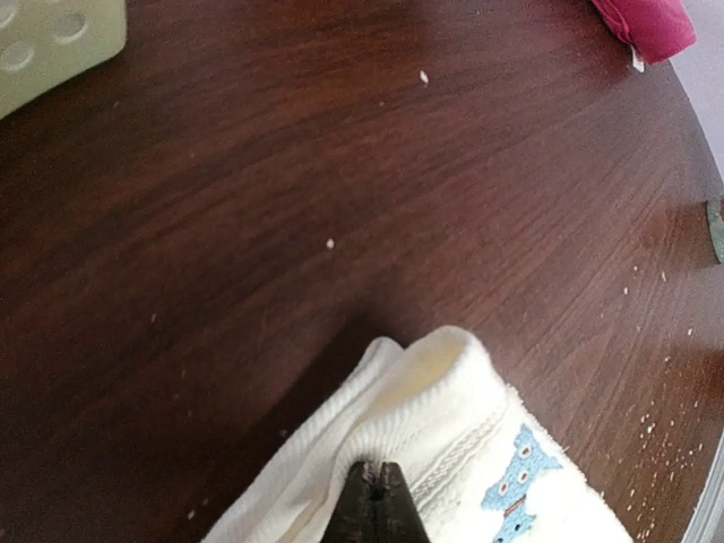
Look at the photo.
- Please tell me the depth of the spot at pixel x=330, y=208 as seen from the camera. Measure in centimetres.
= 10.7
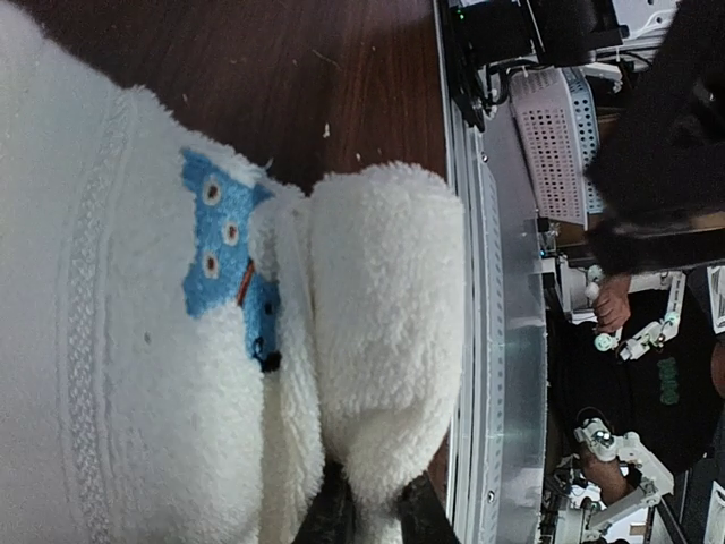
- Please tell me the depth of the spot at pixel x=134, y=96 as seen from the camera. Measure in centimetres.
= 6.2
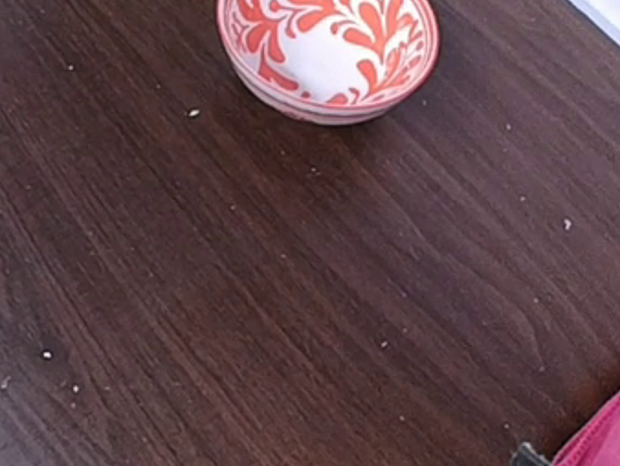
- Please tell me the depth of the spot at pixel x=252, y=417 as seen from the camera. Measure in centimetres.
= 27.9
